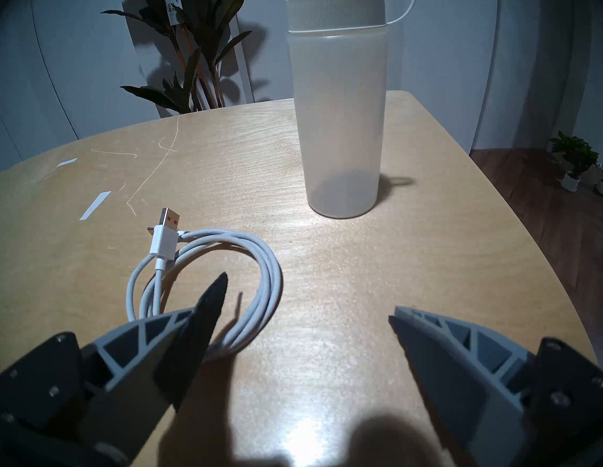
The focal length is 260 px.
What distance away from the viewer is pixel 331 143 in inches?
5.41

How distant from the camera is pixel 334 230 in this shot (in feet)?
0.551

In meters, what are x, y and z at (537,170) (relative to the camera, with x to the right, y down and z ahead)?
(1.536, -0.414, 1.426)

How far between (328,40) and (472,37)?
5.048ft

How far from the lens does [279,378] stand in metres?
0.108

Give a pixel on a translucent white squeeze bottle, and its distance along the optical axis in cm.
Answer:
(337, 121), 12.8 cm

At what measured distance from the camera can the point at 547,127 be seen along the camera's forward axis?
150.4 centimetres

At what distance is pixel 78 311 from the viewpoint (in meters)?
0.145

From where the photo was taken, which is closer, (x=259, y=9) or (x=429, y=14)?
(x=429, y=14)

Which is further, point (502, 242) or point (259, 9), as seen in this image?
point (259, 9)

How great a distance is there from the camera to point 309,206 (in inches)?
7.44

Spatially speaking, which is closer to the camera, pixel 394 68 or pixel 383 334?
pixel 383 334

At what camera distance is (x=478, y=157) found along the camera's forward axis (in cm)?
159.0

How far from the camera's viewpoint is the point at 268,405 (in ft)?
0.330

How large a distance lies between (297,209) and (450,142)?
0.169m

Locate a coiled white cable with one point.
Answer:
[205,277]

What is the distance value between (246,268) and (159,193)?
13.7 centimetres

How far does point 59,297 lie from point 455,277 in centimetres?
25.7

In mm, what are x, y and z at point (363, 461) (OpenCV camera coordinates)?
(22, 84, 81)
